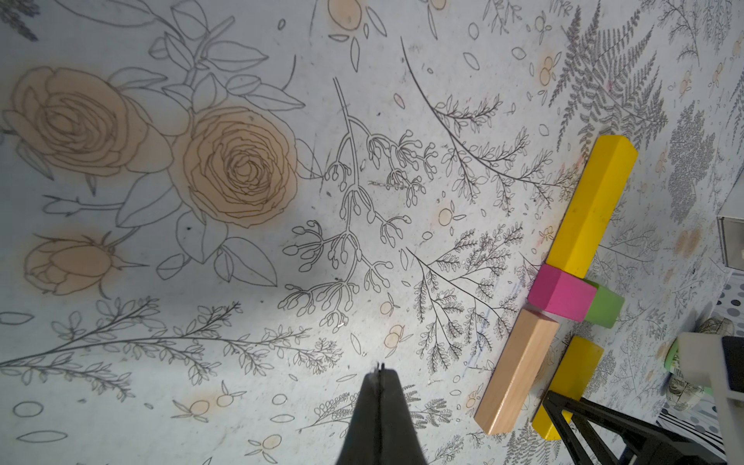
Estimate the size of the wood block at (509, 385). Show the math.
Real span ~ 9.8 cm
Edges: (488, 434), (541, 314)
Apparent span = sqrt((541 - 488)**2 + (434 - 314)**2) = 131 px
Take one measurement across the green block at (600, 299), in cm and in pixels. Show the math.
Real span ~ 3.2 cm
Edges: (591, 322), (605, 287)
Apparent span = sqrt((605 - 591)**2 + (322 - 287)**2) = 38 px
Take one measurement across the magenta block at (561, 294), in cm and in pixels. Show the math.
Real span ~ 3.0 cm
Edges: (553, 313), (571, 274)
Apparent span = sqrt((571 - 553)**2 + (313 - 274)**2) = 43 px
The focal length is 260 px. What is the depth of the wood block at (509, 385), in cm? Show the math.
Depth = focal length * real span / apparent span = 260 * 9.8 / 131 = 19.5 cm
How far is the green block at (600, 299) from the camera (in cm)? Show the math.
Depth = focal length * real span / apparent span = 260 * 3.2 / 38 = 21.9 cm
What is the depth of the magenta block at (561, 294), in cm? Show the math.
Depth = focal length * real span / apparent span = 260 * 3.0 / 43 = 18.1 cm
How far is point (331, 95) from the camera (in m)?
0.101
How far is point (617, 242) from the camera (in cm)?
24.7
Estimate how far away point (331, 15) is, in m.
0.094
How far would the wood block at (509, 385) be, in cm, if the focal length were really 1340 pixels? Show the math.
Depth = focal length * real span / apparent span = 1340 * 9.8 / 131 = 100.2 cm
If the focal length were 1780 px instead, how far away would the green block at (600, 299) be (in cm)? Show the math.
Depth = focal length * real span / apparent span = 1780 * 3.2 / 38 = 149.9 cm
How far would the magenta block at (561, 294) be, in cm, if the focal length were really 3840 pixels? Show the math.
Depth = focal length * real span / apparent span = 3840 * 3.0 / 43 = 267.9 cm
